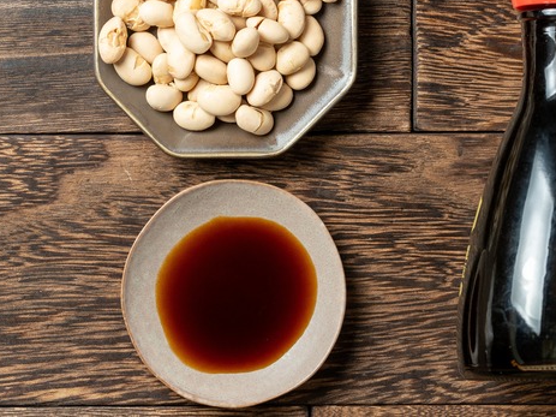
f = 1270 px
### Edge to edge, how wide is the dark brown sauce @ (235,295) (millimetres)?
52 mm

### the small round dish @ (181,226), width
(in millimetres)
75 mm

